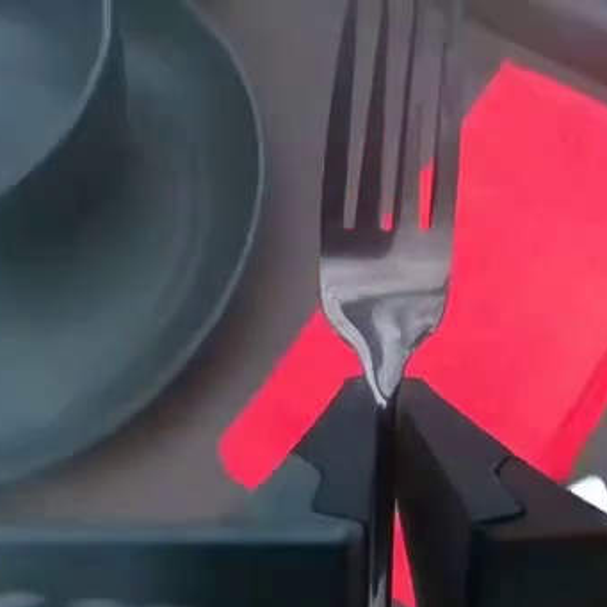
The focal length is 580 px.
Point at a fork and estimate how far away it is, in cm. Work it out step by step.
Position in the image: (387, 260)
Endpoints: (326, 314), (438, 321)
Apparent span = √((438 - 326)² + (321 - 314)²) = 112 px
Actual span ≈ 2.0 cm
Depth = focal length · actual span / apparent span = 580 · 2.0 / 112 = 10.4 cm
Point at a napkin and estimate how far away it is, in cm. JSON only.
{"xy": [588, 202], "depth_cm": 26.7}
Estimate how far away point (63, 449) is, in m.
0.21
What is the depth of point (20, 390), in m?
0.24
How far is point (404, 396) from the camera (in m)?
0.10
